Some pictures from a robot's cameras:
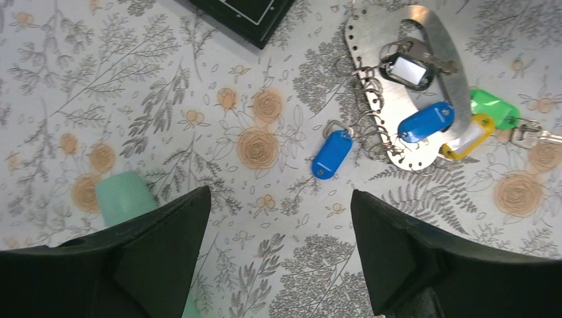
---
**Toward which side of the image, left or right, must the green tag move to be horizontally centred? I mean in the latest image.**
left

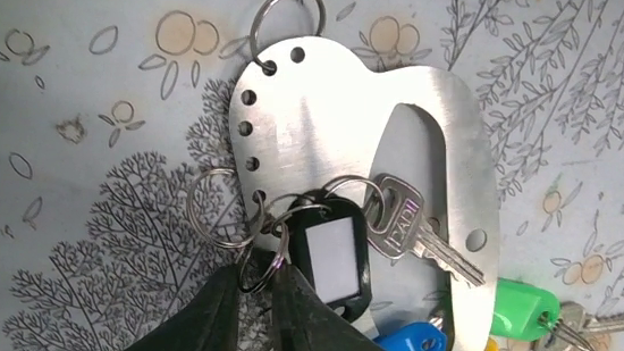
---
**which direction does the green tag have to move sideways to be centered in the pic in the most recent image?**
left

